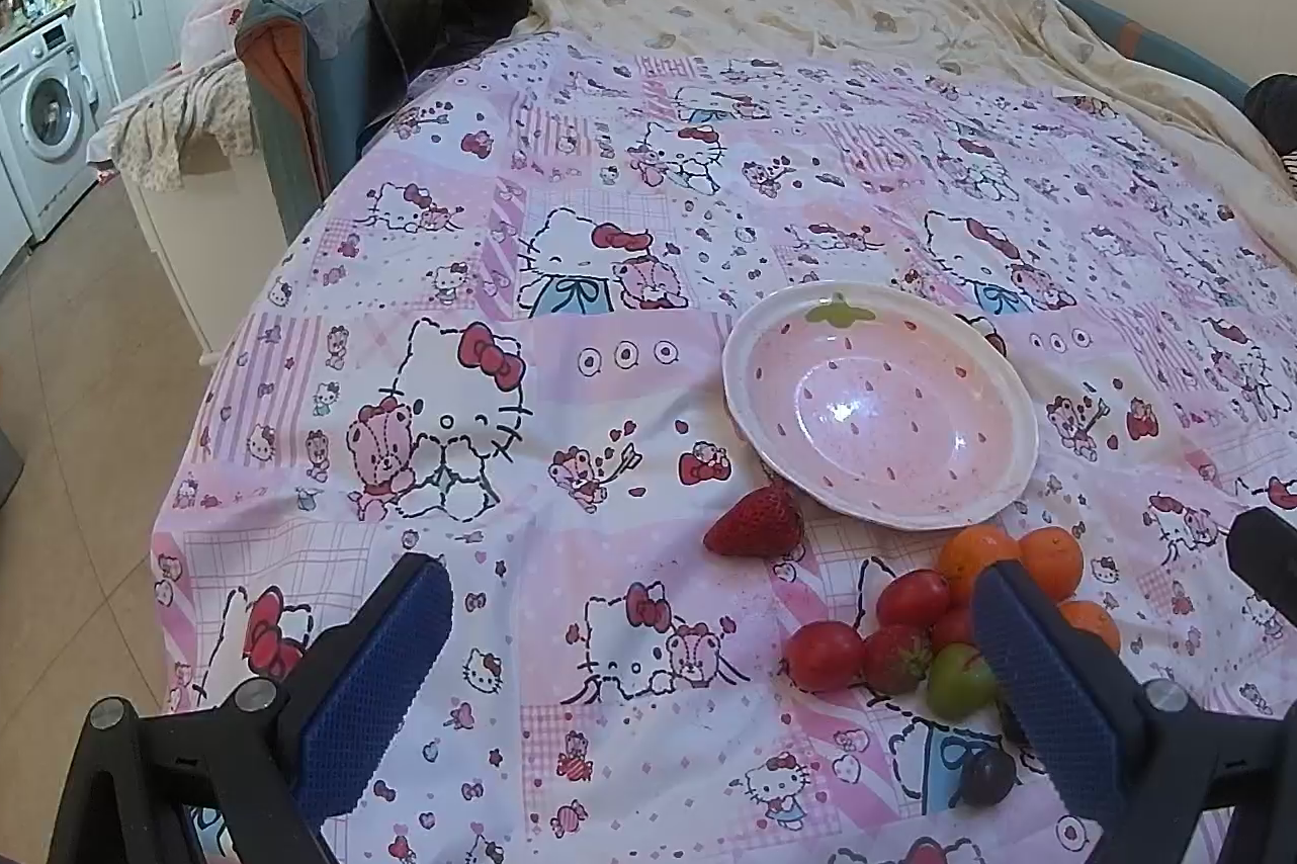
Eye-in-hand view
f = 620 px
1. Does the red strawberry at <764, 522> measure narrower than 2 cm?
no
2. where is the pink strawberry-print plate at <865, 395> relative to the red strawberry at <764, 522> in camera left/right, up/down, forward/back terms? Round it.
right: 7 cm, up: 6 cm, forward: 11 cm
